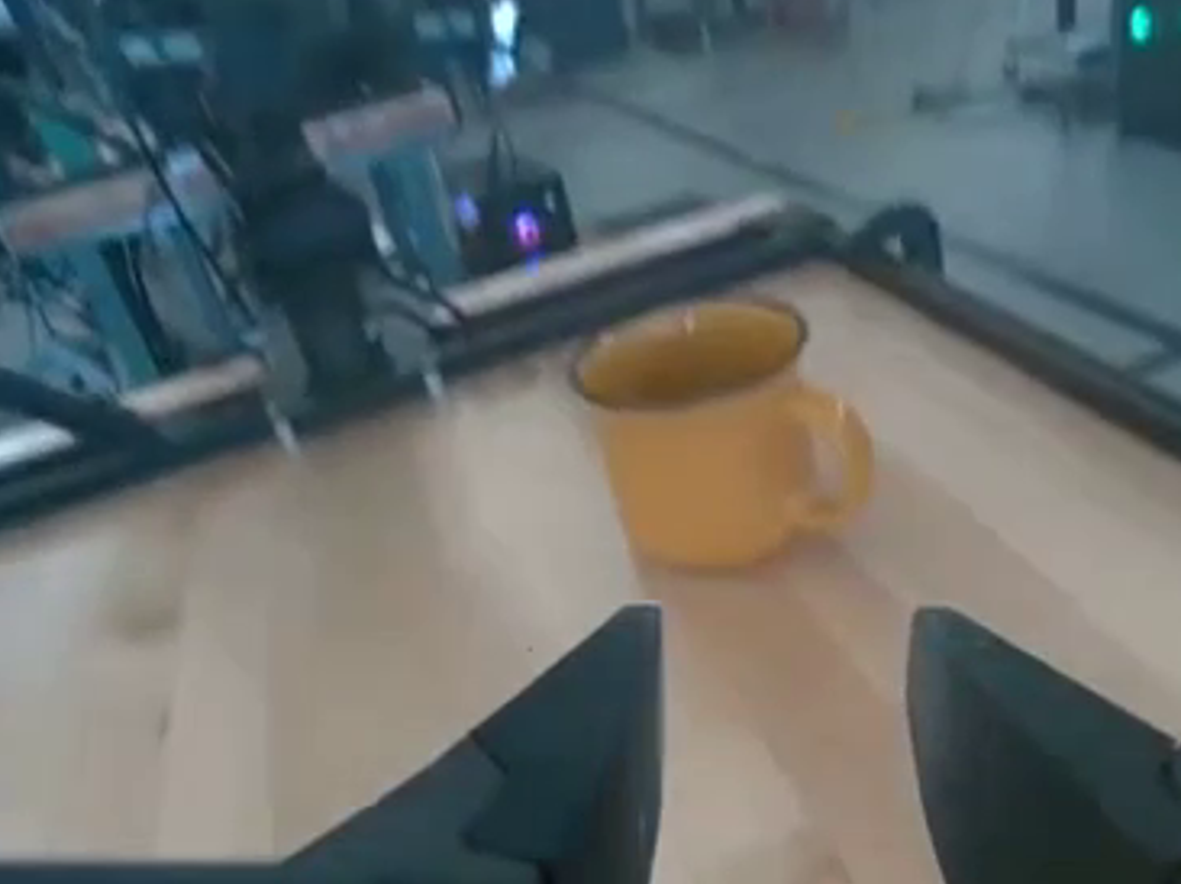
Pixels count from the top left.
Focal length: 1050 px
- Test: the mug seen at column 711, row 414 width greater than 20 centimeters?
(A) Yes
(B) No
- B
